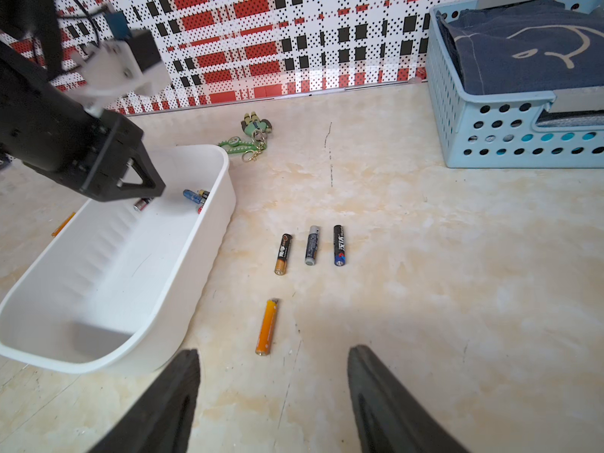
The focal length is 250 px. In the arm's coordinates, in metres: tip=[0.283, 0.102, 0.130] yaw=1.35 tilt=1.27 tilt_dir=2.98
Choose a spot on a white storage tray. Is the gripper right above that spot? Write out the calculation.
White storage tray: pixel (98, 308)
Spot straight below the gripper: (307, 430)
Gap right in the picture ≈ -0.217 m
Gap up in the picture ≈ 0.104 m
Picture right, in the arm's axes = (cos(yaw), sin(yaw)) = (cos(1.35), sin(1.35)) = (0.219, 0.976)
Picture up, in the arm's axes = (-sin(yaw), cos(yaw)) = (-0.976, 0.219)
Move = gap right × picture right + gap up × picture up = -0.217 × (0.219, 0.976) + 0.104 × (-0.976, 0.219) = (-0.149, -0.189) m
New position = tip + move = (0.283, 0.102) + (-0.149, -0.189) = (0.134, -0.087) m
Distance to move = √((-0.149)² + (-0.189)²) = 0.241 m
Lined up (within 0.02 m)? 0.241 ≥ 0.02, so no
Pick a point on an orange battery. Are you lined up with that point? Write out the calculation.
Orange battery: pixel (271, 305)
Spot straight below the gripper: (307, 430)
Gap right in the picture ≈ -0.022 m
Gap up in the picture ≈ 0.083 m
Picture right, in the arm's axes = (cos(yaw), sin(yaw)) = (cos(1.35), sin(1.35)) = (0.219, 0.976)
Picture up, in the arm's axes = (-sin(yaw), cos(yaw)) = (-0.976, 0.219)
Move = gap right × picture right + gap up × picture up = -0.022 × (0.219, 0.976) + 0.083 × (-0.976, 0.219) = (-0.086, -0.003) m
New position = tip + move = (0.283, 0.102) + (-0.086, -0.003) = (0.197, 0.099) m
Distance to move = √((-0.086)² + (-0.003)²) = 0.086 m
Lined up (within 0.02 m)? 0.086 ≥ 0.02, so no
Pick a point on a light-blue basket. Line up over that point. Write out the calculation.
Light-blue basket: pixel (490, 134)
Spot straight below the gripper: (307, 430)
Gap right in the picture ≈ 0.211 m
Gap up in the picture ≈ 0.207 m
Picture right, in the arm's axes = (cos(yaw), sin(yaw)) = (cos(1.35), sin(1.35)) = (0.219, 0.976)
Picture up, in the arm's axes = (-sin(yaw), cos(yaw)) = (-0.976, 0.219)
Move = gap right × picture right + gap up × picture up = 0.211 × (0.219, 0.976) + 0.207 × (-0.976, 0.219) = (-0.156, 0.251) m
New position = tip + move = (0.283, 0.102) + (-0.156, 0.251) = (0.127, 0.353) m
Distance to move = √((-0.156)² + 0.251²) = 0.296 m
Lined up before the move (within 0.02 m)? 0.296 ≥ 0.02, so no
